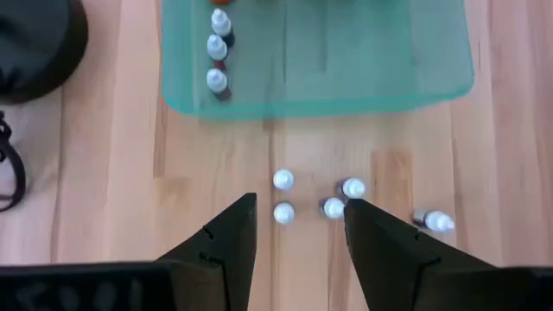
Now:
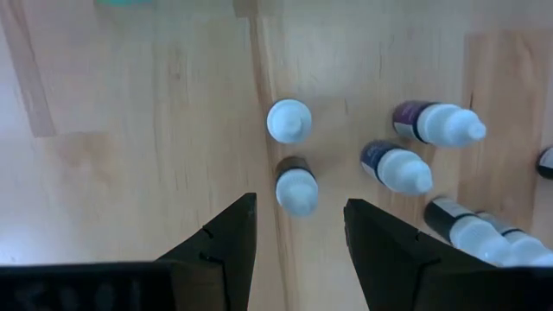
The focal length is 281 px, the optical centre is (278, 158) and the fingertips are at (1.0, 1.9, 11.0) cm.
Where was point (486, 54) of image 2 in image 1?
[381, 161]
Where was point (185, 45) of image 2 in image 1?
[237, 142]
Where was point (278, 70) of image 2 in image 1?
[280, 156]
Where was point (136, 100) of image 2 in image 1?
[208, 165]
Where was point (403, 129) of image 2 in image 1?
[338, 190]
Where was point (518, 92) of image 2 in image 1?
[398, 180]
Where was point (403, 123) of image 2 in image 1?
[338, 187]
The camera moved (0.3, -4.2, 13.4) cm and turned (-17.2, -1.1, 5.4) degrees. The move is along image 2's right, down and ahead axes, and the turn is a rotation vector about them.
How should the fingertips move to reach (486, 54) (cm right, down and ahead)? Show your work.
In image 1: (381, 161)
Lens distortion: small
With the camera's turn undone = (381, 161) rotated by (17.2, 1.1, -5.4) degrees = (388, 63)
Disparity in x = 388 − 486 = -98 px
Pixels from centre = 388 − 278 = 110 px
Depth = (focal length × move right − pixels from centre × move ahead) ÷ disparity = (281 × 0.3 − 110 × 13.4) ÷ (-98) = (84.3 − 1474) ÷ (-98) = -1389.7 ÷ (-98) = 14.2 cm
Right of the camera = (x − centre x) × depth ÷ focal length = (486 − 278) × 14.2 ÷ 281 = 10.5 cm
Down from the camera = (y − centre y) × depth ÷ focal length = (54 − 158) × 14.2 ÷ 281 = -5.3 cm
From the fingertips = (right, down, depth) − fingertips = (10.5, -5.3, 14.2) − (1.0, 1.9, 11.0) = (9.5, -7.2, 3.2) cm
Between the fingers? no
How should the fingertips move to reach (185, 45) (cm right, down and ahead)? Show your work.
In image 1: (237, 142)
Lens distortion: small
With the camera's turn undone = (237, 142) rotated by (17.2, 1.1, -5.4) degrees = (235, 58)
Disparity in x = 235 − 185 = 50 px
Pixels from centre = 235 − 278 = -43 px
Depth = (focal length × move right − pixels from centre × move ahead) ÷ disparity = (281 × 0.3 − (-43) × 13.4) ÷ 50 = (84.3 − (-576.2)) ÷ 50 = 660.5 ÷ 50 = 13.2 cm
Right of the camera = (x − centre x) × depth ÷ focal length = (185 − 278) × 13.2 ÷ 281 = -4.4 cm
Down from the camera = (y − centre y) × depth ÷ focal length = (45 − 158) × 13.2 ÷ 281 = -5.3 cm
From the fingertips = (right, down, depth) − fingertips = (-4.4, -5.3, 13.2) − (1.0, 1.9, 11.0) = (-5.4, -7.2, 2.2) cm
Between the fingers? no
